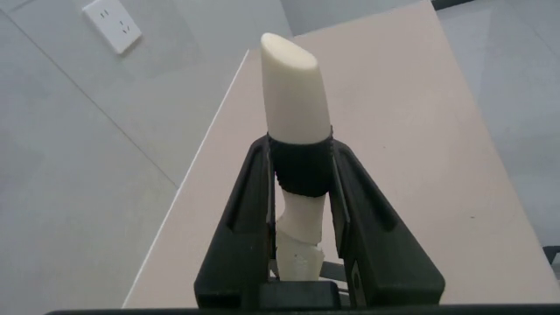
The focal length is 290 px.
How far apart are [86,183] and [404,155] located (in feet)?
1.66

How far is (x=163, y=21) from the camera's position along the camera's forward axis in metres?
0.60

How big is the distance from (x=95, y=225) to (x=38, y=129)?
161mm

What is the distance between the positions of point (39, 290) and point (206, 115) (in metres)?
0.47

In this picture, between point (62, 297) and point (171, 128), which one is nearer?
point (62, 297)

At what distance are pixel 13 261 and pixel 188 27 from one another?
570 millimetres

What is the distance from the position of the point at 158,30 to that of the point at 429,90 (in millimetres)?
559

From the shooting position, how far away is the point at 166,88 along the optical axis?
0.60 metres

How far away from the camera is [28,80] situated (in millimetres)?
371

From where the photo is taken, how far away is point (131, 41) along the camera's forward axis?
1.691 ft

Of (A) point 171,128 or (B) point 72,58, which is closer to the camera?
(B) point 72,58

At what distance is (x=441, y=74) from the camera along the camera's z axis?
56.3cm

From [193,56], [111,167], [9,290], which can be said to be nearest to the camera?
[9,290]

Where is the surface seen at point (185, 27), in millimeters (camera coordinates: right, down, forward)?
(-220, -322, 668)

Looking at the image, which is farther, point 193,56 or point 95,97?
point 193,56

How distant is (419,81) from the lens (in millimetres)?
572

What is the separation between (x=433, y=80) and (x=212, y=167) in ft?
1.62

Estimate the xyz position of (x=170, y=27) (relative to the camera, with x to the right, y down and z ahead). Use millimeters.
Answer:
(-237, -297, 615)

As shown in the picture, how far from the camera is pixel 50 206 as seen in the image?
38.4cm

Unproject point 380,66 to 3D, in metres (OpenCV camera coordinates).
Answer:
(0.238, -0.227, 0.660)

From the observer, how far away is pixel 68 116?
41.5 cm

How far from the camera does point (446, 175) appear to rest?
16.18 inches

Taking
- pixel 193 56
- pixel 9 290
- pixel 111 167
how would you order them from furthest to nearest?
1. pixel 193 56
2. pixel 111 167
3. pixel 9 290
